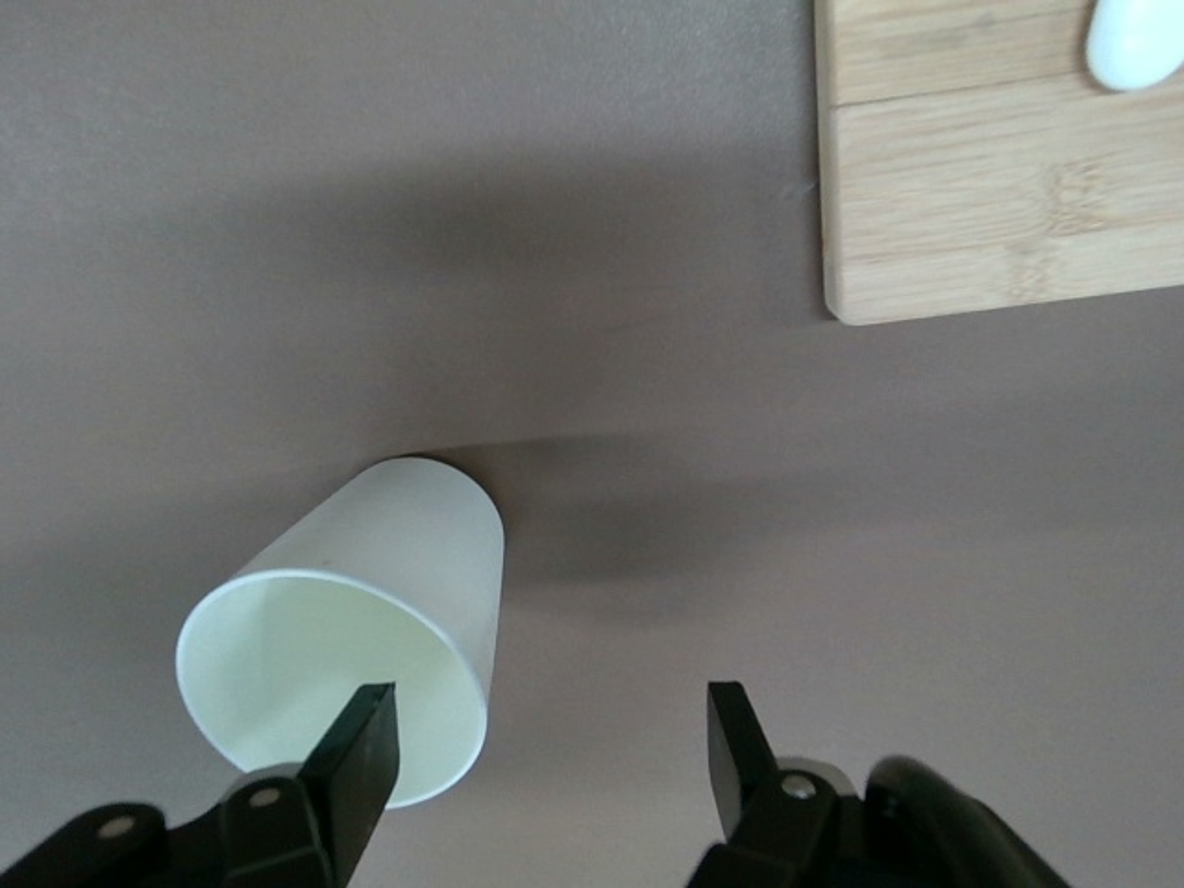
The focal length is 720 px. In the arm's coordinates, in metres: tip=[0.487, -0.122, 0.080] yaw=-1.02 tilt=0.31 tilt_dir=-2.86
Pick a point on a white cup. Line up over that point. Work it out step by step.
White cup: at (380, 591)
Where the gripper would land: (581, 522)
Gap right in the image ≈ -0.038 m
Gap up in the image ≈ 0.027 m (measured parallel to the ground, though from here the point appears below the landing spot)
Image right, in the arm's axes = (cos(yaw), sin(yaw)) = (cos(-1.02), sin(-1.02)) = (0.523, -0.852)
Image up, in the arm's axes = (-sin(yaw), cos(yaw)) = (0.852, 0.523)
Move = gap right × image right + gap up × image up = -0.038 × (0.523, -0.852) + 0.027 × (0.852, 0.523) = (0.003, 0.046) m
Target = tip + move = (0.487, -0.122) + (0.003, 0.046) = (0.490, -0.076) m
Distance to move = √(0.003² + 0.046²) = 0.046 m
Already lined up (within 0.02 m)? 0.046 ≥ 0.02, so no
